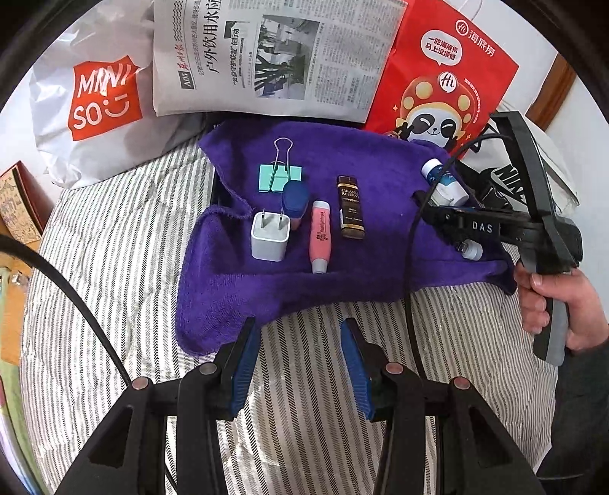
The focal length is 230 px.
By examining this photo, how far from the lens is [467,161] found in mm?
333

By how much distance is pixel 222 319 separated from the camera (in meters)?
0.144

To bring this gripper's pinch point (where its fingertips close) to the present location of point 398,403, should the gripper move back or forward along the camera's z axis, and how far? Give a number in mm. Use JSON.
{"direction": "back", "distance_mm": 72}

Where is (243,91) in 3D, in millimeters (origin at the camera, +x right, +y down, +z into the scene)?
(-57, -173, 182)

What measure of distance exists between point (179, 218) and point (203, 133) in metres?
0.154

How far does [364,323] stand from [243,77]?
26.1 centimetres

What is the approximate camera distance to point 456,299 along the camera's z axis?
208mm

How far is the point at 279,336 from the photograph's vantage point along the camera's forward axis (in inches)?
6.43

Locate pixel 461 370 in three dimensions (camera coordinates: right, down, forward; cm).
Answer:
(15.5, 10.2, 17.0)

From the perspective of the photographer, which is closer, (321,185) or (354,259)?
(354,259)

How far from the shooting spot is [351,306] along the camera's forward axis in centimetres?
18.3

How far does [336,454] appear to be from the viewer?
125 mm

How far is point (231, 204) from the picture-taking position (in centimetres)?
18.1

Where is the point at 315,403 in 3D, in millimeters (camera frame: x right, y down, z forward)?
(11, 97, 144)

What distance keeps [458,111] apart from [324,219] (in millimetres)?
300

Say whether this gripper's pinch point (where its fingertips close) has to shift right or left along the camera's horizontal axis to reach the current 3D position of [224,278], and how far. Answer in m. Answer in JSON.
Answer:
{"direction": "left", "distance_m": 0.046}

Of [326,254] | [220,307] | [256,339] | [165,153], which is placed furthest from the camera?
[165,153]

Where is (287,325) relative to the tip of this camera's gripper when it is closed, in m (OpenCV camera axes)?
(-0.009, 0.010, 0.038)

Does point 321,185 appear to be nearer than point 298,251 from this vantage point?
No

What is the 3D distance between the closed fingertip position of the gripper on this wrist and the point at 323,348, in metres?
0.046

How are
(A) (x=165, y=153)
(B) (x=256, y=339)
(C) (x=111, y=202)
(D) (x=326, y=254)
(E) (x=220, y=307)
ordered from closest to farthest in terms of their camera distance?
1. (B) (x=256, y=339)
2. (E) (x=220, y=307)
3. (D) (x=326, y=254)
4. (C) (x=111, y=202)
5. (A) (x=165, y=153)

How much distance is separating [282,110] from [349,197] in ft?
0.416

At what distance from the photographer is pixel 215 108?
0.164 meters

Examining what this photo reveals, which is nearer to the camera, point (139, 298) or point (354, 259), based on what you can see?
point (139, 298)

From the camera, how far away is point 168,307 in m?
0.157

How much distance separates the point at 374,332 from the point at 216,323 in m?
0.120

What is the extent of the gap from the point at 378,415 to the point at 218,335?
0.388 feet
